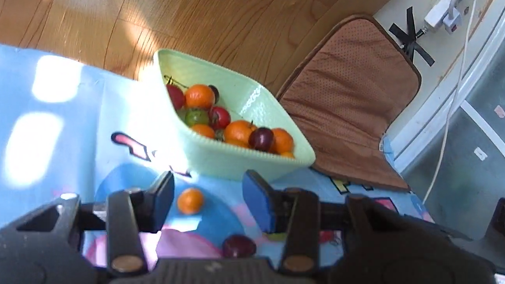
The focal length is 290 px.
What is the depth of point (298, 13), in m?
0.397
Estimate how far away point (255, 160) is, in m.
0.254
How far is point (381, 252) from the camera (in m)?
0.055
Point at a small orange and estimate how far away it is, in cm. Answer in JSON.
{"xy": [190, 201], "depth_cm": 21.7}
